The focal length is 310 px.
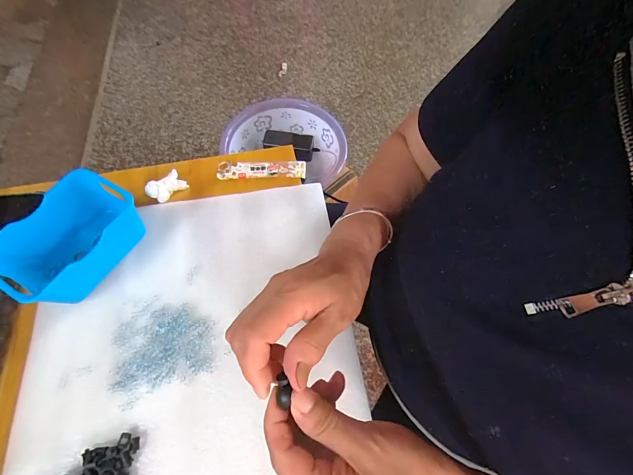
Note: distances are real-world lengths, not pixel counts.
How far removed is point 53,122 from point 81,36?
1.392 feet

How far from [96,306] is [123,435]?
0.146 metres

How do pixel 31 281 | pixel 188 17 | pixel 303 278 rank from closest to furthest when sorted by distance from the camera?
pixel 303 278, pixel 31 281, pixel 188 17

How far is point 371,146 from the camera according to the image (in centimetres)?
115.4

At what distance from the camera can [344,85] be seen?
1293 millimetres

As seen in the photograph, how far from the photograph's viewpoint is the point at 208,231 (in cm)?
42.5

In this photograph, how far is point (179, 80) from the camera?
4.041ft

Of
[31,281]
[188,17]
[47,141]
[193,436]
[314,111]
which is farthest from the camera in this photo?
[188,17]

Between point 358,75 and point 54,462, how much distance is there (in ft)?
4.686

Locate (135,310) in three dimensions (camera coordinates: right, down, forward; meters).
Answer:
(-0.219, 0.089, 0.377)

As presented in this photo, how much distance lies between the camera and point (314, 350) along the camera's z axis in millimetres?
206

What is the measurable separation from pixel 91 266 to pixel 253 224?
195 mm

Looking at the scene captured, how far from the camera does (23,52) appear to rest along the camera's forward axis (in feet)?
4.028

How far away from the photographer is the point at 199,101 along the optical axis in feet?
3.926

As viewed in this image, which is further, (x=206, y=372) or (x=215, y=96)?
(x=215, y=96)

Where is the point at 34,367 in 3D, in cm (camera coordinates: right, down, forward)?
(-31.3, 14.4, 34.5)

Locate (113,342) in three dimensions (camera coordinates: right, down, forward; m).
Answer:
(-0.236, 0.122, 0.361)

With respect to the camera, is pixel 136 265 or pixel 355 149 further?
pixel 355 149

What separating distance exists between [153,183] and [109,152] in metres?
0.850

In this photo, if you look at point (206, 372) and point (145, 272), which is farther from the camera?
point (145, 272)

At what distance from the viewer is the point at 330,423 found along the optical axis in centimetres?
19.3

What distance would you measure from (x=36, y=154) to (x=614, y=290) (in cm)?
147.7

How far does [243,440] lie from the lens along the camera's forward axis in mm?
324
